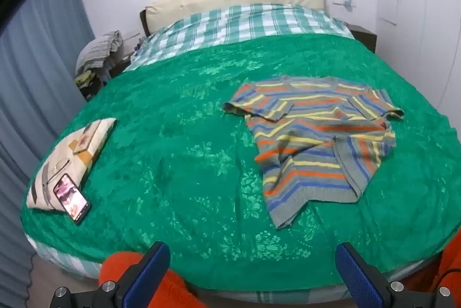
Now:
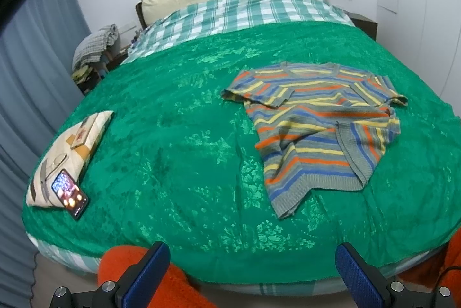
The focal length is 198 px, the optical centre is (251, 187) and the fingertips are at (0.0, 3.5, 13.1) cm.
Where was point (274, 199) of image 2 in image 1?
[272, 210]
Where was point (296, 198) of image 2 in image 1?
[294, 210]
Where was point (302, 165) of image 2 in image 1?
[300, 177]
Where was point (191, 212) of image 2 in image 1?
[192, 221]
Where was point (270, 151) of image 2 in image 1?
[269, 164]
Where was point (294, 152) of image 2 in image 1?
[292, 165]
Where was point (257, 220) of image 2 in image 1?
[256, 230]
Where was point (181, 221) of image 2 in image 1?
[182, 229]
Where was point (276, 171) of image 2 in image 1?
[274, 183]
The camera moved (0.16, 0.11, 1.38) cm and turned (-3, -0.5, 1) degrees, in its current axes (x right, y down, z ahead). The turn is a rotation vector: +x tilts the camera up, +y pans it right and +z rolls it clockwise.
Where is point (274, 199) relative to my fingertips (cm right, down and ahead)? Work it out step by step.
In image 1: (272, 210)
Lens distortion: small
With the camera's turn undone = (272, 210) rotated by (3, 0.5, -1) degrees = (274, 199)
Shift in x = 274 − 274 = 0 px, too small to triangulate
Depth by eye ≈ 30.6 cm
Right of the camera ≈ 3.7 cm
Down from the camera ≈ 1.9 cm
Offset = (right, down, depth) − fingertips = (3.7, 1.9, 30.6) − (0.0, 3.5, 13.1) = (3.7, -1.6, 17.5) cm
Between the fingers? no
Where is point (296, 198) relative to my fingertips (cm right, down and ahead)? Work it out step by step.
In image 1: (294, 210)
Lens distortion: small
With the camera's turn undone = (294, 210) rotated by (3, 0.5, -1) degrees = (296, 199)
Shift in y = 199 − 198 = 1 px, too small to triangulate
Depth by eye ≈ 29.5 cm
Right of the camera ≈ 7.0 cm
Down from the camera ≈ 1.7 cm
Offset = (right, down, depth) − fingertips = (7.0, 1.7, 29.5) − (0.0, 3.5, 13.1) = (7.0, -1.8, 16.4) cm
Between the fingers? no
